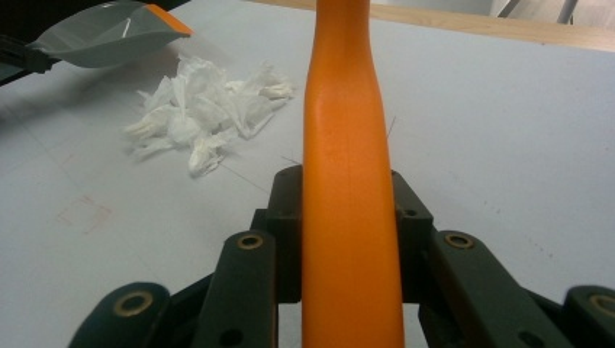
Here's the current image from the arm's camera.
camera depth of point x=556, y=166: 8.4in
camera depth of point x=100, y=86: 16.2in
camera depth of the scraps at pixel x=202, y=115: 11.2in
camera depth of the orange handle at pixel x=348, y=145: 3.2in
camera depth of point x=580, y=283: 6.3in
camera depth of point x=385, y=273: 2.7in
